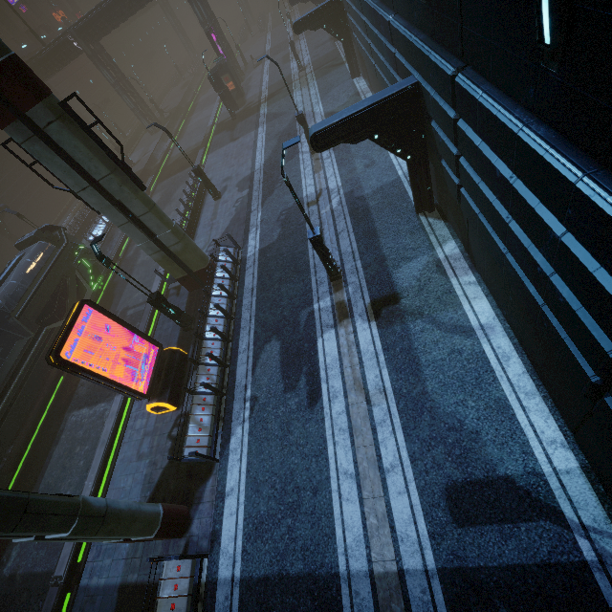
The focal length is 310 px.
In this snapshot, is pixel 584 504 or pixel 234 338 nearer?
pixel 584 504

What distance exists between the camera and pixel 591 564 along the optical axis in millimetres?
5840

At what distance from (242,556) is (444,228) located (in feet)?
41.6

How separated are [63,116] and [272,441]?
41.2ft

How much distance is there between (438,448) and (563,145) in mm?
6968

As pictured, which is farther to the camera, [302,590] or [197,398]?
[197,398]

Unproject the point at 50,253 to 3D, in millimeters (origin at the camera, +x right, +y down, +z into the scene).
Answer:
(-16601, -3382, 19859)

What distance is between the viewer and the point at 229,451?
10336mm

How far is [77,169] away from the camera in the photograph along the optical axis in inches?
434

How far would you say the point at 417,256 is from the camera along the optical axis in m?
11.7

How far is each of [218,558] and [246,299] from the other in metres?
9.42

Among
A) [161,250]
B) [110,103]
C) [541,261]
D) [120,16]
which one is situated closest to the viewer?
[541,261]

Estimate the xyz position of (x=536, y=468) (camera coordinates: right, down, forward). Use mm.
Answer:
(5227, 3668, 6926)

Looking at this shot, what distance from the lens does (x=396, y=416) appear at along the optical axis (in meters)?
8.77

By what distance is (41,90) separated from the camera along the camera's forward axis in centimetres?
941

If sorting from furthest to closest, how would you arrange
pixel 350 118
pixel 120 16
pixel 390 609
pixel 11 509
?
pixel 120 16, pixel 350 118, pixel 390 609, pixel 11 509

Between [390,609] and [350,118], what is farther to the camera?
[350,118]

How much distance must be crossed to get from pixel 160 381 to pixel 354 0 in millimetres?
20831

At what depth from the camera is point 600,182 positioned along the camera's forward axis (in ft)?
11.9

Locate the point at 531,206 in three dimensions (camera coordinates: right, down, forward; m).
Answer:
(3.73, -1.66, 5.07)

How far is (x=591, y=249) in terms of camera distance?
395cm

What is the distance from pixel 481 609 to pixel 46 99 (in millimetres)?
17384

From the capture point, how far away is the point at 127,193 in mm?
11984
